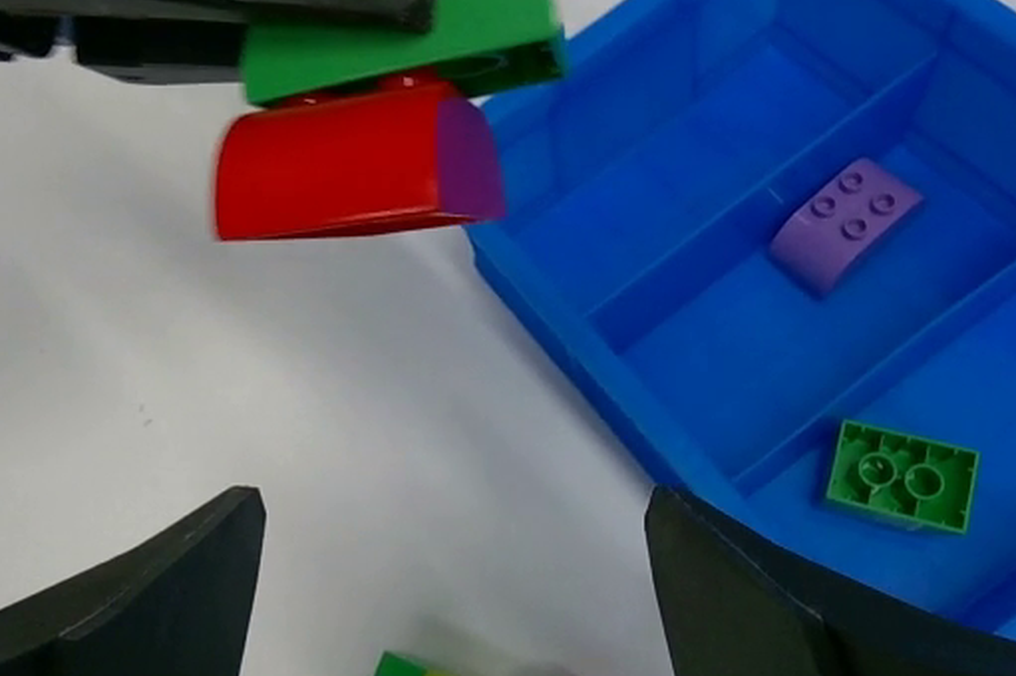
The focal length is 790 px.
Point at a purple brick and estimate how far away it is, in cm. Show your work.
Location: (842, 223)
Edge pixels: (791, 272), (892, 173)
Size in pixels = √((892 − 791)² + (272 − 173)²) = 141 px
Physical size ≈ 5.8 cm
Depth = focal length × physical size / size in pixels = 790 × 5.8 / 141 = 32.5 cm
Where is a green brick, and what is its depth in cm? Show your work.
Location: (901, 476)
Edge pixels: (893, 519), (913, 435)
Size in pixels = √((913 − 893)² + (519 − 435)²) = 86 px
Physical size ≈ 3.2 cm
Depth = focal length × physical size / size in pixels = 790 × 3.2 / 86 = 29.4 cm
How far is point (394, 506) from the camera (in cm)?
35.2
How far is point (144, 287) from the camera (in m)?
0.427
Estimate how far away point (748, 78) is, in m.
0.381
